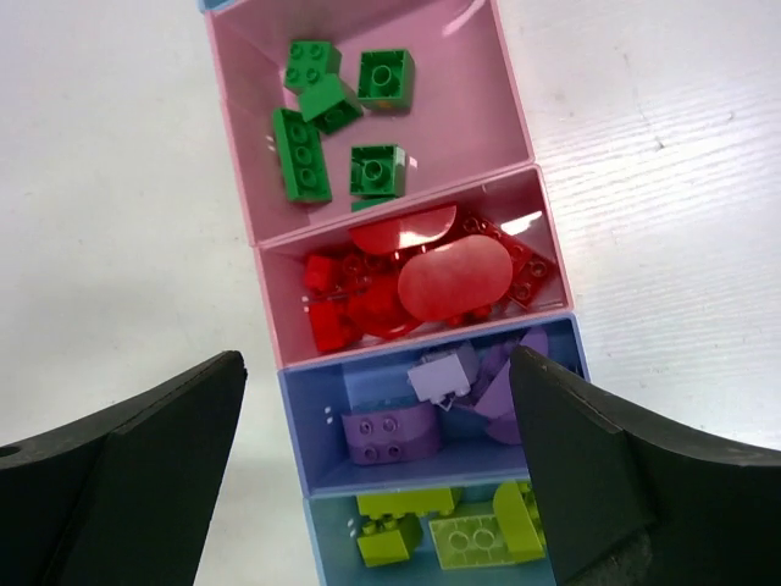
Operator: What's the physical length of the purple lego at (388,436)?
Robot: 5.9 centimetres
